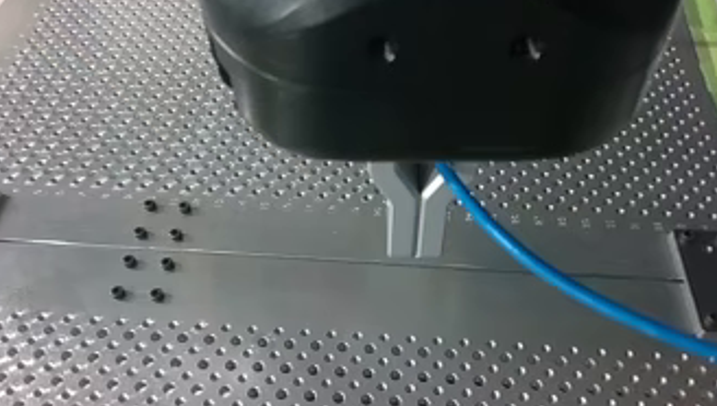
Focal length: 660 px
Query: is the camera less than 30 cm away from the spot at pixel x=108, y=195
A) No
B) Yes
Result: A
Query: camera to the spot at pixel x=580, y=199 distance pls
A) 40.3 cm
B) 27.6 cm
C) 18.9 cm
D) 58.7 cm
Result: D
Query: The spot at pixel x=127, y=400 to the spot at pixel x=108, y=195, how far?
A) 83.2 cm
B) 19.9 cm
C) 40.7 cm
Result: B
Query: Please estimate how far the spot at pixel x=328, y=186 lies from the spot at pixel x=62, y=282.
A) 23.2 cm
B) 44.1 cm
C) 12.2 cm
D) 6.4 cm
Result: A
